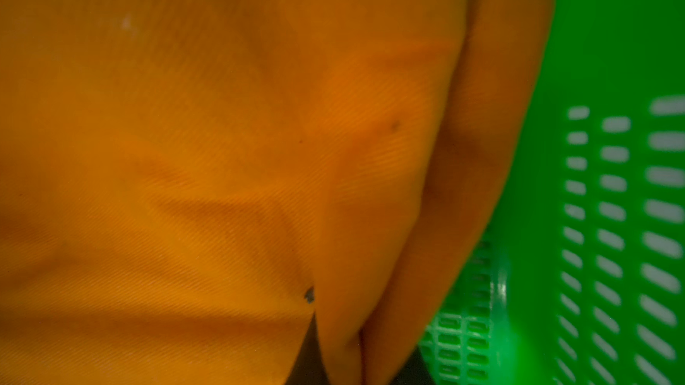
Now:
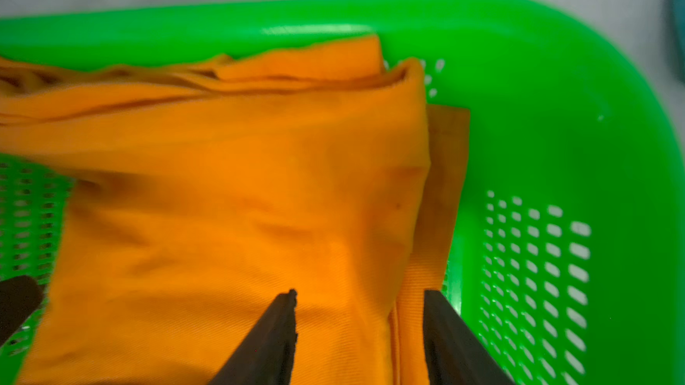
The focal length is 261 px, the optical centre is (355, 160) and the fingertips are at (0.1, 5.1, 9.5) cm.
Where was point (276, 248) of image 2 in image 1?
[198, 237]
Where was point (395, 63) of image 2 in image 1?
out of view
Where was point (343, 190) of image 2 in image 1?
[291, 117]
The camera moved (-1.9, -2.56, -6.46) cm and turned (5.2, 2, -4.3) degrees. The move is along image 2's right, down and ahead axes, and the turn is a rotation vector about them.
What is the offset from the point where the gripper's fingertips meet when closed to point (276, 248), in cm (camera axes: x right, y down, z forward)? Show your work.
Same point in image 1: (198, 237)
Lens distortion: small
Without the rotation = (198, 237) rotated by (-5.2, -2, 4.3) degrees = (174, 252)
Disparity in x = 174 - 276 = -102 px
Pixels from centre = 174 - 355 = -181 px
Depth = (focal length * move right - pixels from centre * move ahead) / disparity = (261 * (-1.9) - (-181) * (-6.46)) / (-102) = (-495.9 - 1169.26) / (-102) = -1665.16 / (-102) = 16.3 cm
Right of the camera ≈ -5.0 cm
Down from the camera ≈ 5.2 cm
From the fingertips = (right, down, depth) - fingertips = (-5.0, 5.2, 16.3) - (0.1, 5.1, 9.5) = (-5.1, 0.1, 6.8) cm
Would closing now pinch that exact spot? no
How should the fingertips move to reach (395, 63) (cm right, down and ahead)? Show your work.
Same point in image 1: out of view, so can't triangulate
Estimated depth ≈ 12.3 cm
Right of the camera ≈ 1.9 cm
Down from the camera ≈ -4.3 cm
From the fingertips = (right, down, depth) - fingertips = (1.9, -4.3, 12.3) - (0.1, 5.1, 9.5) = (1.8, -9.4, 2.8) cm
Would closing now pinch that exact spot? no
